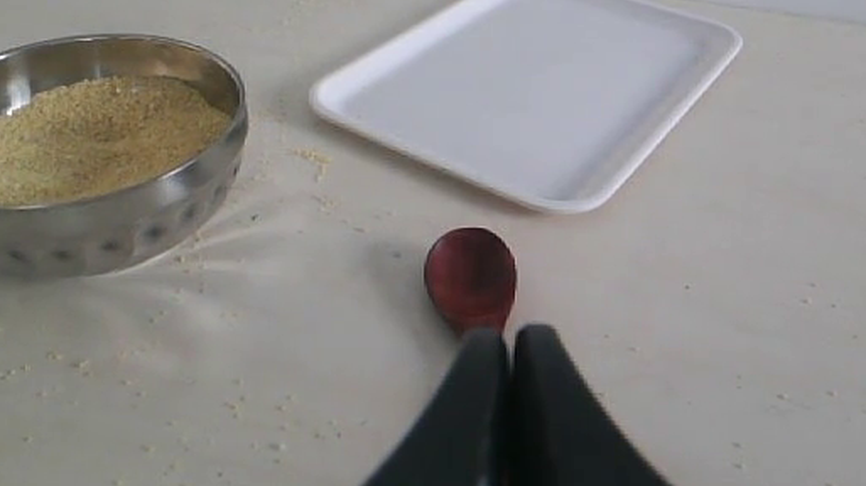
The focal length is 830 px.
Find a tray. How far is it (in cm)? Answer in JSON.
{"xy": [537, 90], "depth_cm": 53.2}
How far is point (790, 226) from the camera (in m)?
0.437
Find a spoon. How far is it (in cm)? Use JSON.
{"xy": [470, 270], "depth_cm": 37.6}
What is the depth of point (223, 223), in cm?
41.0
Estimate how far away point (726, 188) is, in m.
0.462
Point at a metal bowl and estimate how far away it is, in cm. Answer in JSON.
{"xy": [112, 232], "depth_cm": 32.9}
